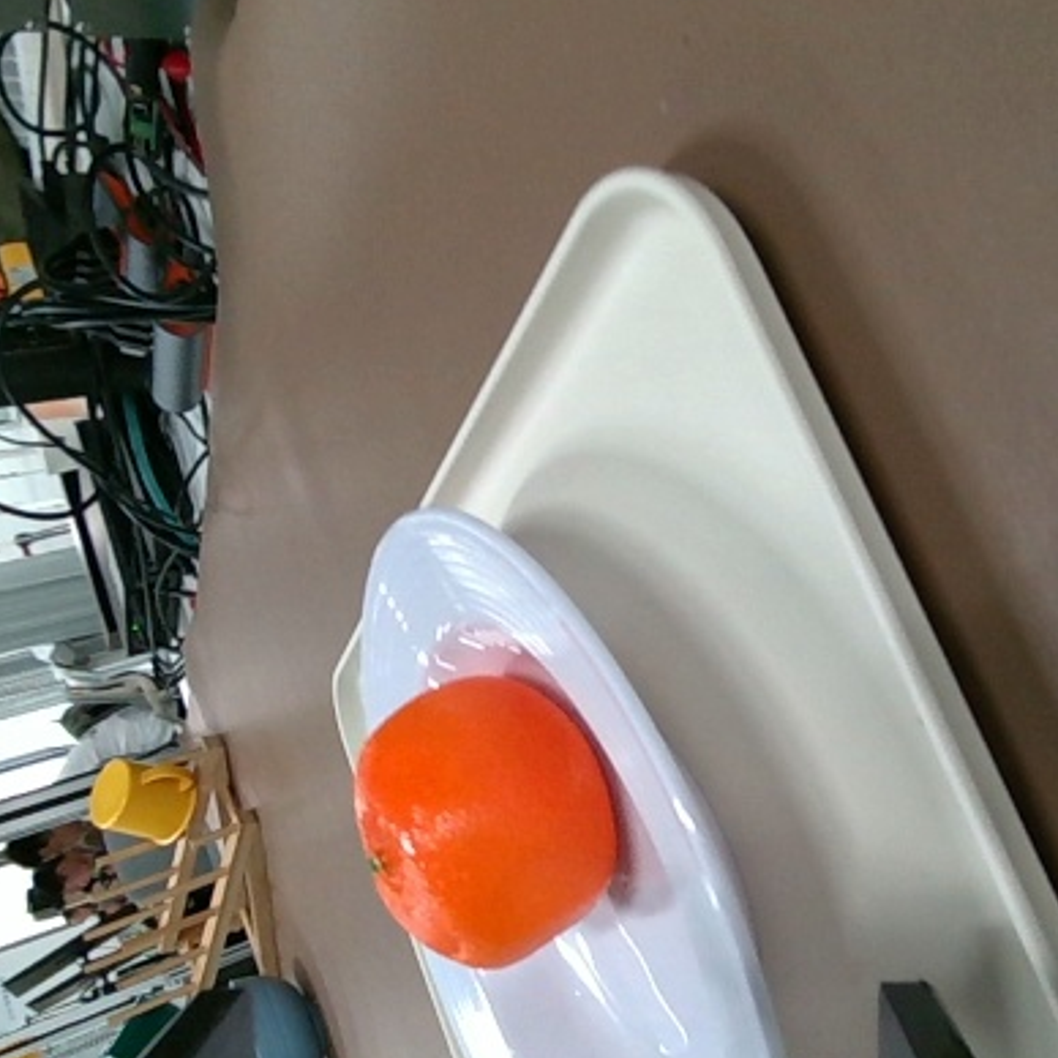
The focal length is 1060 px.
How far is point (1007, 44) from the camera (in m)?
0.139
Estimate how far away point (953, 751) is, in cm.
16.5
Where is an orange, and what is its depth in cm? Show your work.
Pixel: (484, 808)
Edges: (435, 691), (537, 947)
Span in pixels = √((537 - 435)² + (947 - 691)²) = 276 px
Real span ≈ 7.0 cm
Distance = focal length × real span / span in pixels = 1060 × 7.0 / 276 = 26.9 cm
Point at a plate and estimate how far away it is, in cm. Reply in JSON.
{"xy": [623, 1053], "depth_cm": 31.0}
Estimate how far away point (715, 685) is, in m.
0.229
